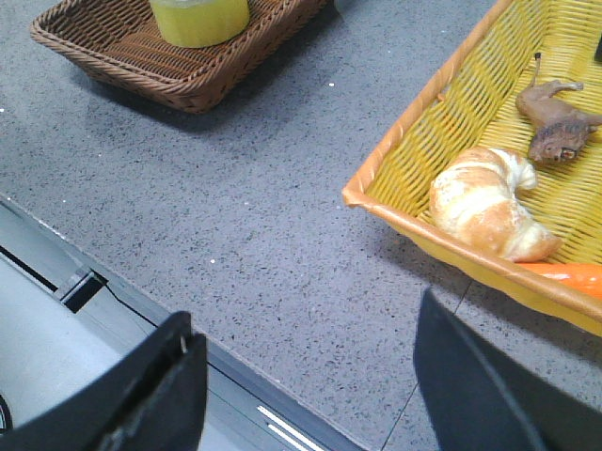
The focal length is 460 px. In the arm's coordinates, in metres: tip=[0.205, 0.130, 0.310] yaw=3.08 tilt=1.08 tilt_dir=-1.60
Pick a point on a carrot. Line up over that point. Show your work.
Carrot: at (579, 276)
Going straight down, the gripper lands: below the picture
Offset right in the picture ≈ 0.160 m
Offset up in the picture ≈ 0.109 m
Picture right, in the arm's axes = (cos(yaw), sin(yaw)) = (cos(3.08), sin(3.08)) = (-0.998, 0.062)
Picture up, in the arm's axes = (-sin(yaw), cos(yaw)) = (-0.062, -0.998)
Move = offset right × picture right + offset up × picture up = 0.160 × (-0.998, 0.062) + 0.109 × (-0.062, -0.998) = (-0.166, -0.099) m
New position = tip + move = (0.205, 0.130) + (-0.166, -0.099) = (0.039, 0.031) m
Distance to move = √((-0.166)² + (-0.099)²) = 0.193 m
Lined up already (within 0.02 m)? 0.193 ≥ 0.02, so no
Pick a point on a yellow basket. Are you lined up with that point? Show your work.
Yellow basket: at (465, 108)
Going straight down, the gripper lands: below the picture
Offset right in the picture ≈ 0.132 m
Offset up in the picture ≈ 0.282 m
Picture right, in the arm's axes = (cos(yaw), sin(yaw)) = (cos(3.08), sin(3.08)) = (-0.998, 0.062)
Picture up, in the arm's axes = (-sin(yaw), cos(yaw)) = (-0.062, -0.998)
Move = offset right × picture right + offset up × picture up = 0.132 × (-0.998, 0.062) + 0.282 × (-0.062, -0.998) = (-0.149, -0.273) m
New position = tip + move = (0.205, 0.130) + (-0.149, -0.273) = (0.056, -0.143) m
Distance to move = √((-0.149)² + (-0.273)²) = 0.311 m
Lined up (within 0.02 m)? 0.311 ≥ 0.02, so no
